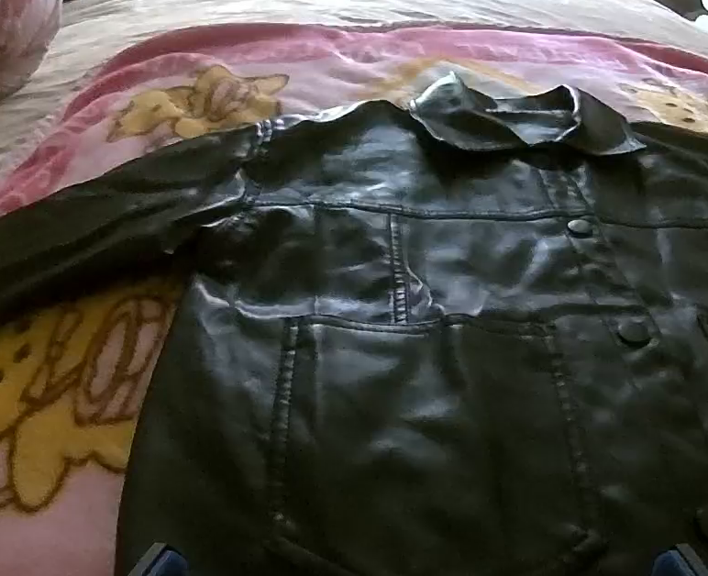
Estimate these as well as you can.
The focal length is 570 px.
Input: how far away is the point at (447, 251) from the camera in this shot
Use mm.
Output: 328
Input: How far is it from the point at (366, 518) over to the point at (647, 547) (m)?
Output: 0.108
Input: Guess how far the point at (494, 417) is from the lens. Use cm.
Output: 22.5
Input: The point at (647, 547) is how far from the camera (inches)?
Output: 6.9
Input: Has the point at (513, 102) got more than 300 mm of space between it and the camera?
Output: yes
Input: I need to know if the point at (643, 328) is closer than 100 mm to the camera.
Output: no
